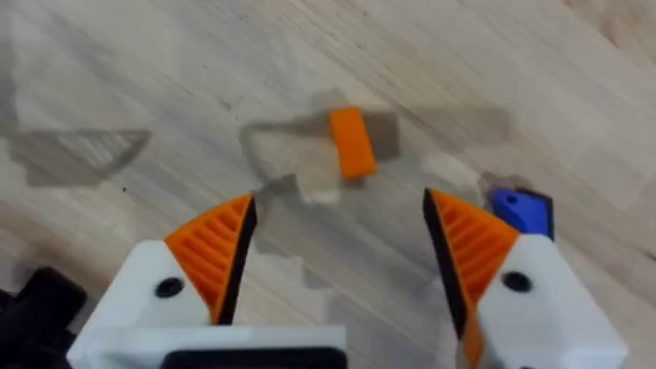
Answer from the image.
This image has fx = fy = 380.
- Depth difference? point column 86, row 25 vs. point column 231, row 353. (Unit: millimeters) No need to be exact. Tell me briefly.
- 193 mm farther.
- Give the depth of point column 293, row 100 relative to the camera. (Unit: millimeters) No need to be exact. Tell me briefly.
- 293 mm from the camera.
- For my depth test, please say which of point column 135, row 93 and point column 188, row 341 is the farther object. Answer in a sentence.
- My answer is point column 135, row 93.
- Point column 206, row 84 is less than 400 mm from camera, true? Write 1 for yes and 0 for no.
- 1
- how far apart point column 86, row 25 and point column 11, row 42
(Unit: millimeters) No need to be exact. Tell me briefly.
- approx 59 mm
